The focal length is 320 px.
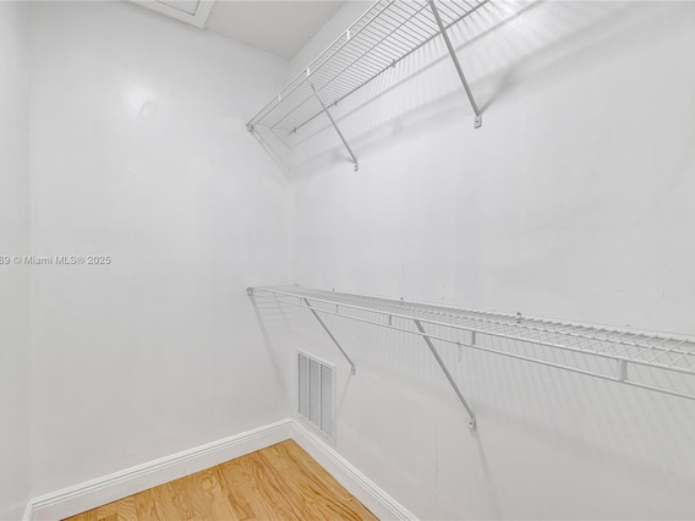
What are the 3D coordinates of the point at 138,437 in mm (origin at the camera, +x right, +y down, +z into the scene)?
(-1070, 904, 1603)

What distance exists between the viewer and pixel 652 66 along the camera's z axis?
28.1 inches

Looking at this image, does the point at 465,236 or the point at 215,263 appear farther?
the point at 215,263

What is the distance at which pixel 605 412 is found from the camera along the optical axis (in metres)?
0.78

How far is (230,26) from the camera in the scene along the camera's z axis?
1775mm

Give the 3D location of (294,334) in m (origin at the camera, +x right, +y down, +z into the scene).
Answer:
(-0.35, 0.48, 2.06)

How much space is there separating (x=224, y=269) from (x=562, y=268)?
5.42 ft

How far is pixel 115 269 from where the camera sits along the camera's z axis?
5.07 feet

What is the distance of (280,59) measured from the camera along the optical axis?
2.08 metres

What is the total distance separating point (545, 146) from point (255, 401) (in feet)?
6.43

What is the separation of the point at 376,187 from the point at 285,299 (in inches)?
39.3

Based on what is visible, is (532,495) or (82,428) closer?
(532,495)

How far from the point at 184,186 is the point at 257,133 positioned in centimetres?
58

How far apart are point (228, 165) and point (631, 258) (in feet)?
6.15

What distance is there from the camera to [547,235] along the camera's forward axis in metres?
0.88

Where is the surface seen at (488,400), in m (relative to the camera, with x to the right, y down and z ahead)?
(0.45, 0.45, 1.01)

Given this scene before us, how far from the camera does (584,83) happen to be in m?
0.81

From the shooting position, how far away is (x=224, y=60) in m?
1.86

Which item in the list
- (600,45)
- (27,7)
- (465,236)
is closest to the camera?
(600,45)

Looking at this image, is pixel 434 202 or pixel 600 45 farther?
pixel 434 202

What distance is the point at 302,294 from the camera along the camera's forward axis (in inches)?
61.4

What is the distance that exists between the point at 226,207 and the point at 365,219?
895 millimetres

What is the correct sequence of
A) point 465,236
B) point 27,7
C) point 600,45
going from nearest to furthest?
point 600,45 → point 465,236 → point 27,7
